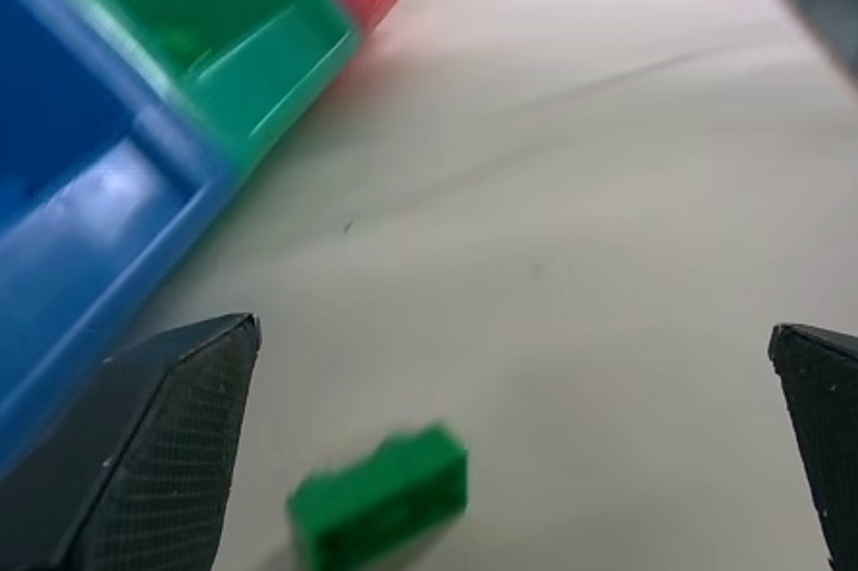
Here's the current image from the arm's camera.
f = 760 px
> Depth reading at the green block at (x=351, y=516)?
12.5 cm
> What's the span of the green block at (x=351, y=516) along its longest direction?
3.2 cm
